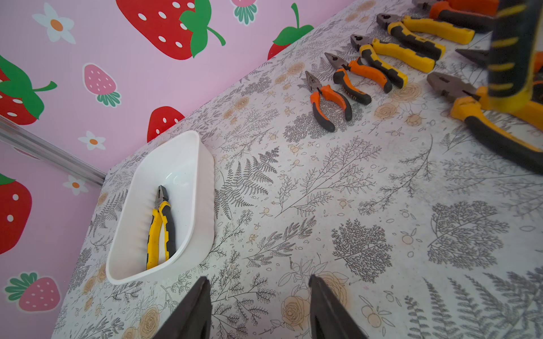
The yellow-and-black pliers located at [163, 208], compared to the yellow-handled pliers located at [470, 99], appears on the left side in the image.
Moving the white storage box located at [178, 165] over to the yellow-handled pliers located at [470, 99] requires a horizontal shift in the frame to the right.
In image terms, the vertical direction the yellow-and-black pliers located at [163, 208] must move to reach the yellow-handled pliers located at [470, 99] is up.
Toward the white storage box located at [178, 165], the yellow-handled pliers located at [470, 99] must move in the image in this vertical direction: down.
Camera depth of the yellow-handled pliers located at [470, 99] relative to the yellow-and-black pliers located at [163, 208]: closer.
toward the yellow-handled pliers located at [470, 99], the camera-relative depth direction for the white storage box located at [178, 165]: closer
